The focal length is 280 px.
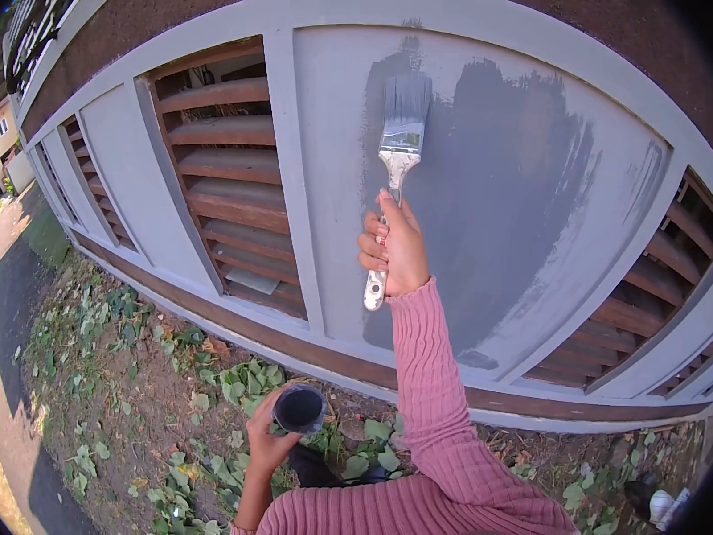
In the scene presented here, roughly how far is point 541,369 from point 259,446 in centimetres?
81.4

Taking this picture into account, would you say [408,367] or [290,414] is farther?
[290,414]

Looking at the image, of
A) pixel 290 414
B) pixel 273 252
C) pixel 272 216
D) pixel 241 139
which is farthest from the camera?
pixel 273 252

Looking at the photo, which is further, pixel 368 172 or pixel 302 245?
pixel 302 245

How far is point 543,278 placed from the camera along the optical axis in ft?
1.381

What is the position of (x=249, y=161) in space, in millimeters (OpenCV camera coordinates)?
(-228, -230, 528)

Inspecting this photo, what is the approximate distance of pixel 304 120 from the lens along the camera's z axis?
36.1 cm

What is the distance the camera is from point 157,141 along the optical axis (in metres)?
0.475

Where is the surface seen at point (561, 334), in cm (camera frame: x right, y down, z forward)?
(48.5, 15.3, 49.7)

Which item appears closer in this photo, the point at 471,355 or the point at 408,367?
the point at 408,367

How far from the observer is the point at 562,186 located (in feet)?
0.972

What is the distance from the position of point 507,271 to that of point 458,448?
316 millimetres

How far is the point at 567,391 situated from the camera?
0.705 meters

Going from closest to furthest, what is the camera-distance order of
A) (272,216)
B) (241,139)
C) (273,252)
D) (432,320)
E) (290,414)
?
(432,320) < (290,414) < (241,139) < (272,216) < (273,252)

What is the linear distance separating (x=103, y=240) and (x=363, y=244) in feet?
5.591

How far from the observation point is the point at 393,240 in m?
0.265

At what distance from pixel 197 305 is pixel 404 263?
128.7 cm

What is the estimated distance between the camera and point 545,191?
1.028 ft

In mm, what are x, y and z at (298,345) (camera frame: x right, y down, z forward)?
(-226, 310, 1038)

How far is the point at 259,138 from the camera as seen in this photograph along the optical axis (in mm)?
452

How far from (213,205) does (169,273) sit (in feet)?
1.911

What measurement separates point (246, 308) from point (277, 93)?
0.751 meters

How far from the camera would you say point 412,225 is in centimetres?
28.0
